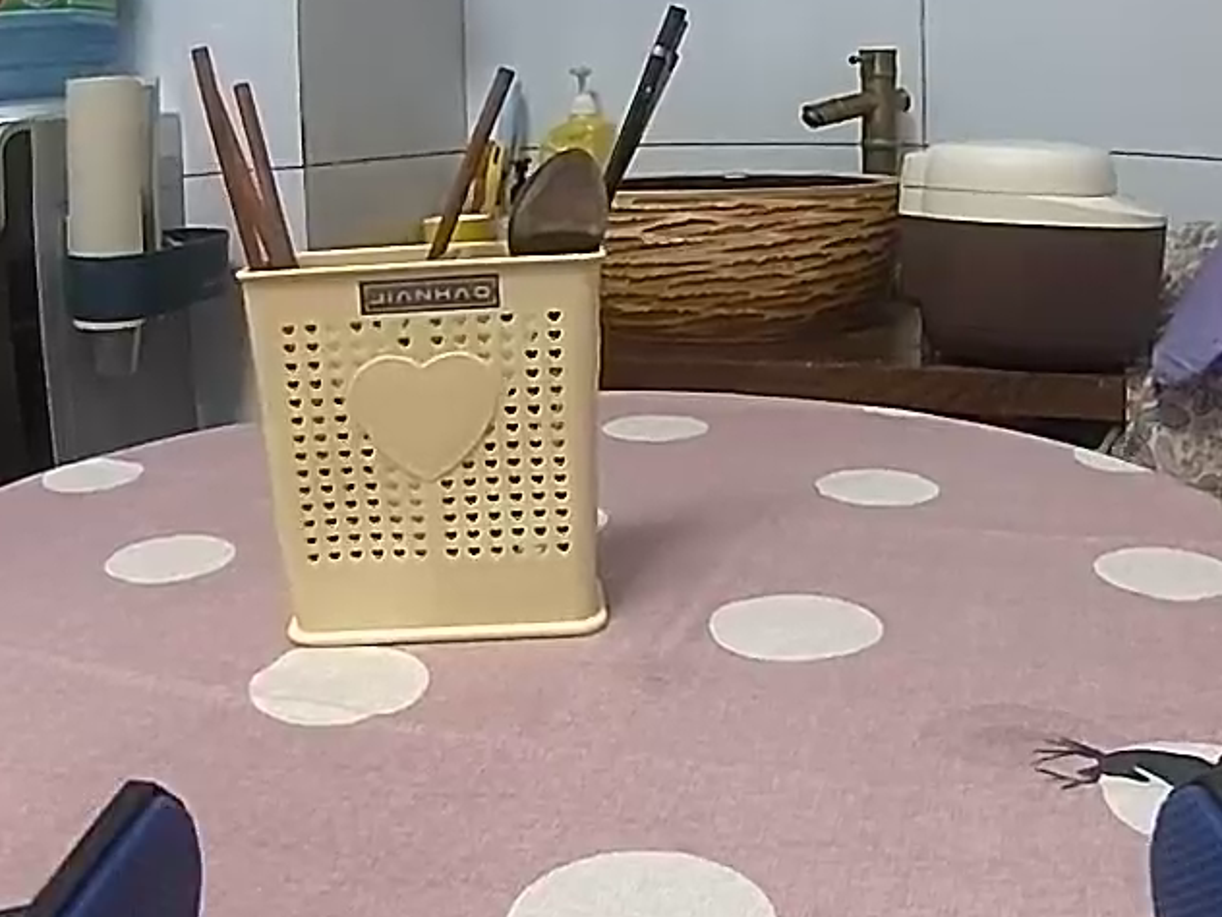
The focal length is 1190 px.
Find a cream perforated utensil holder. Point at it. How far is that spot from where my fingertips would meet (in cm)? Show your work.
Where the fingertips would meet: at (684, 778), depth ≈ 12.9 cm
Cream perforated utensil holder: at (430, 399), depth ≈ 44.7 cm
Forward = object depth − fingertip depth = 44.7 − 12.9 = 31.8 cm
Right of the fingertips ≈ -9.4 cm
Down from the fingertips ≈ -5.6 cm
Total distance = √(forward² + right² + down²) = √(31.8² + (-9.4)² + (-5.6)²) = 33.6 cm
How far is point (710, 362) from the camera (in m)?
1.031
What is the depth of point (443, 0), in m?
1.413
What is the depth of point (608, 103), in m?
1.457
